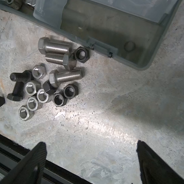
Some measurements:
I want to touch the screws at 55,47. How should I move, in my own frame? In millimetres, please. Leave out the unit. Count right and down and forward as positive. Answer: (-51, -53, +121)
